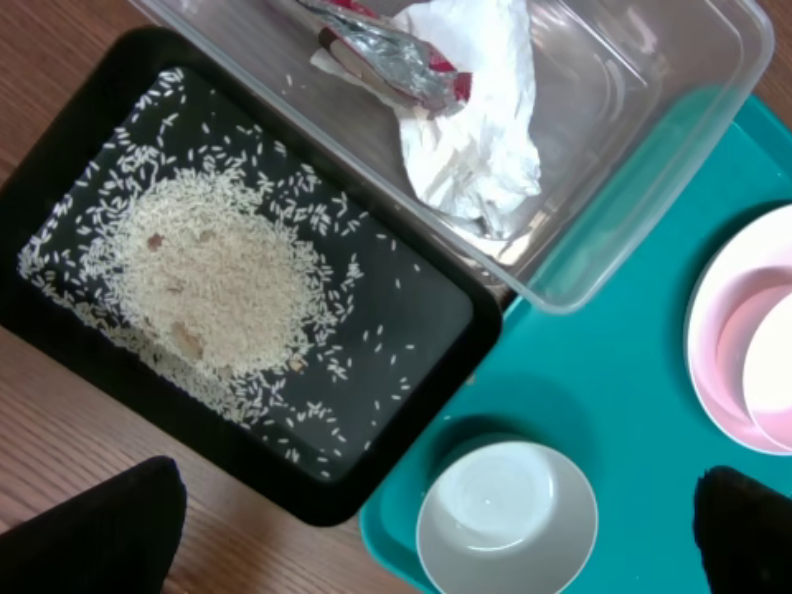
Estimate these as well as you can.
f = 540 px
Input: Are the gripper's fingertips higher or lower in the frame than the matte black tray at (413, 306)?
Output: Lower.
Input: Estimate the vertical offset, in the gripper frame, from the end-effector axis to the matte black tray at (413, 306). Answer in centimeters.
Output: Down: 9.2 cm.
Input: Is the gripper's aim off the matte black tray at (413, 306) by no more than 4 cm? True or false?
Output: False.
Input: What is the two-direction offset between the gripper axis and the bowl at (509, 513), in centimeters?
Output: Right: 4.8 cm and down: 24.0 cm.
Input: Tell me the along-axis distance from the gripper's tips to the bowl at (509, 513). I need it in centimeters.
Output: About 21.1 cm.
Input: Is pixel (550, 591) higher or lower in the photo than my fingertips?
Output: Lower.
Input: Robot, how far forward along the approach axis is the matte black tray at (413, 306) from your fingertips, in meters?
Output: About 0.253 m.
